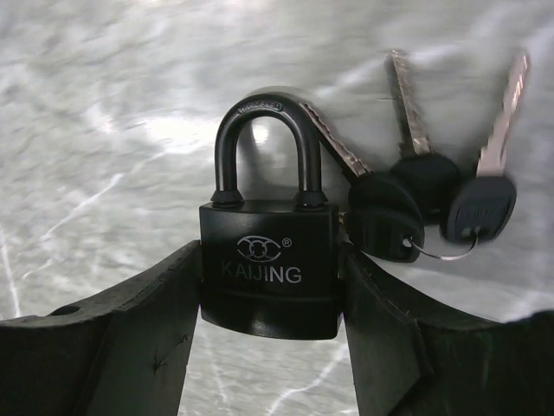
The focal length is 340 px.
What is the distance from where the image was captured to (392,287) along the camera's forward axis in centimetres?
9.2

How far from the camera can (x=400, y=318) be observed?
70 millimetres

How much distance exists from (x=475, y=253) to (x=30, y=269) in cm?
27.6

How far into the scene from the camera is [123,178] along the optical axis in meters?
0.169

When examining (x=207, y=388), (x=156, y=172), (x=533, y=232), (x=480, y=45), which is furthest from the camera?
(x=207, y=388)

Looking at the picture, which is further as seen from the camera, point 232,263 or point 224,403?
point 224,403

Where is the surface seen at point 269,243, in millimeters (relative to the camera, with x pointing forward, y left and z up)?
(121, 5, -13)

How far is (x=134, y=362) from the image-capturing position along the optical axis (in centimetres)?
8.1

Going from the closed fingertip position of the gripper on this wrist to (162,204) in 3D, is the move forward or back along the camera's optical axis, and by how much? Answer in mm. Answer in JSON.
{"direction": "forward", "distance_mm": 21}

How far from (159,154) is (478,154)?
0.129 meters

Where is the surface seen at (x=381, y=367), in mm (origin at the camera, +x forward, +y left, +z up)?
(83, -24, -40)

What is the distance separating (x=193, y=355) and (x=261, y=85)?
0.627 ft

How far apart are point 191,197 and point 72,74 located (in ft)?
0.240

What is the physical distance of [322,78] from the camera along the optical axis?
4.67 inches

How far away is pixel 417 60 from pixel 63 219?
0.202 m

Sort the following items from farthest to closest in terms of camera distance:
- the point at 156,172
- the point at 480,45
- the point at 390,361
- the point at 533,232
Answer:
the point at 156,172
the point at 533,232
the point at 480,45
the point at 390,361

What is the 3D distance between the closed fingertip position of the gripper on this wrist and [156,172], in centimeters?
6.6

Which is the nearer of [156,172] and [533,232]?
[533,232]

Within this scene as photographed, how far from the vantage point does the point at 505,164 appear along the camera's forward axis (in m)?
0.116

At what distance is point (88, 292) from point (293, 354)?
145 millimetres

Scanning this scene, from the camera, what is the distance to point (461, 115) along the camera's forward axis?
4.42 inches

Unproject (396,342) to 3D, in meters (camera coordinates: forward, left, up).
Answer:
(0.071, -0.024, -0.029)

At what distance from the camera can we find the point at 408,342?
65 mm

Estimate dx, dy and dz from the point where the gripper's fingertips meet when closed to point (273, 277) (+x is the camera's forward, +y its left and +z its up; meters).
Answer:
(-0.027, -0.002, -0.007)

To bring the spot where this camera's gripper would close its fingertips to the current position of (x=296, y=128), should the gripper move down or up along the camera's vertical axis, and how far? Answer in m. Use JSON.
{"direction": "up", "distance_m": 0.045}

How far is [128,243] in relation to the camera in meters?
0.192
